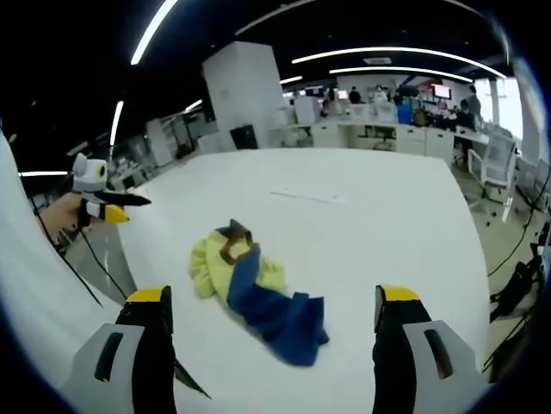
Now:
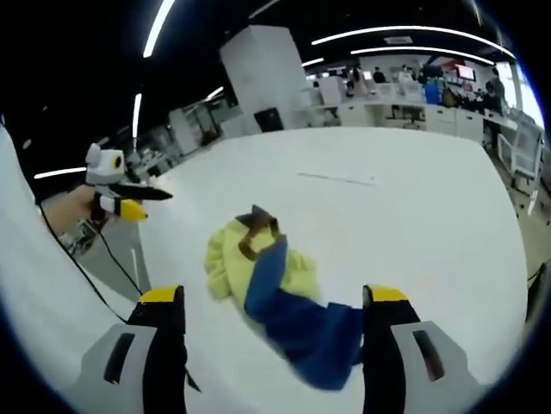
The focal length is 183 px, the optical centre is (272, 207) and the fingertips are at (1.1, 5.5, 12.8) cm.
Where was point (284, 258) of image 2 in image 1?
[258, 262]
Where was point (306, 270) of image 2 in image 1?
[276, 271]
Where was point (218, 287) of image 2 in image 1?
[203, 288]
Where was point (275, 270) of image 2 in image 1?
[250, 271]
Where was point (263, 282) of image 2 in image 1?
[241, 281]
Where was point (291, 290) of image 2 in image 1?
[264, 285]
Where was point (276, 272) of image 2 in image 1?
[252, 272]
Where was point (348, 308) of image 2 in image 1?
[308, 296]
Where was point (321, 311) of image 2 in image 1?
[288, 301]
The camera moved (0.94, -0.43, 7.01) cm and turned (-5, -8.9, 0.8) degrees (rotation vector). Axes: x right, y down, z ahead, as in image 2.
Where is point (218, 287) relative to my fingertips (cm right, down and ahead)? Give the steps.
In image 1: (203, 288)
Lens distortion: too large to triangulate
Estimated depth ≈ 29.5 cm
Right of the camera ≈ -9.7 cm
Down from the camera ≈ 14.2 cm
From the fingertips = (right, down, depth) − fingertips = (-9.7, 14.2, 29.5) − (1.1, 5.5, 12.8) = (-10.8, 8.7, 16.7) cm
Is that point where the fingertips would close? no
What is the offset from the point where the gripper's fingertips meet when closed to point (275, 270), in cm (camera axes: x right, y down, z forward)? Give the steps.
In image 1: (250, 271)
Lens distortion: small
Without the rotation = (250, 271) rotated by (5, 8.9, -0.8) degrees = (280, 253)
Disparity in y = 253 − 270 = -17 px
Pixels from centre = 253 − 207 = 46 px
Depth = (focal length × move down − pixels from centre × move ahead) / disparity = (183 × (-0.43) − 46 × 7.01) / (-17) = (-78.69 − 322.46) / (-17) = -401.15 / (-17) = 23.6 cm
Right of the camera ≈ 0.3 cm
Down from the camera ≈ 8.4 cm
From the fingertips = (right, down, depth) − fingertips = (0.3, 8.4, 23.6) − (1.1, 5.5, 12.8) = (-0.8, 2.9, 10.8) cm
Is that point where the fingertips would close? no
